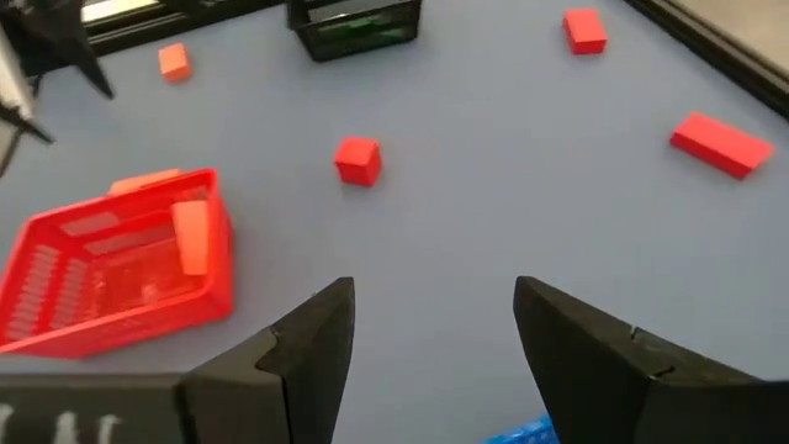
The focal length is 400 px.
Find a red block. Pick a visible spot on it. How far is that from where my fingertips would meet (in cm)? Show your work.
Where the fingertips would meet: pixel (434, 292), depth ~ 10.9 cm
Red block: pixel (705, 137), depth ~ 30.2 cm
Ahead = object depth - fingertip depth = 30.2 - 10.9 = 19.3 cm
Right of the fingertips ~ 22.7 cm
Down from the fingertips ~ -8.5 cm
Distance = sqrt(ahead**2 + right**2 + down**2) = sqrt(19.3**2 + 22.7**2 + (-8.5)**2) = 31.0 cm
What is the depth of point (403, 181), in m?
0.34
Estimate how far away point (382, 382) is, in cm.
24.8
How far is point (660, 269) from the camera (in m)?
0.26
